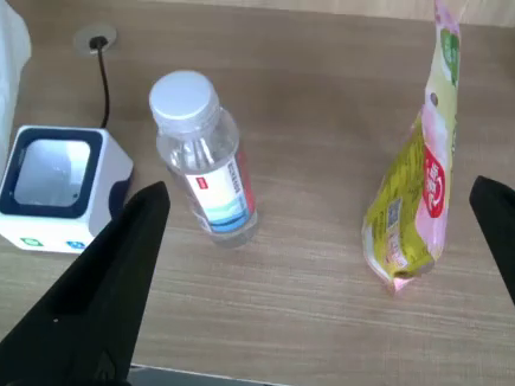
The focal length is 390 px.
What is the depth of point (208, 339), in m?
0.360
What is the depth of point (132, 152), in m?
0.444
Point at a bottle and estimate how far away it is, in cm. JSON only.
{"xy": [198, 134], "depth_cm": 23.4}
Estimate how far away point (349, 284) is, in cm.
38.1
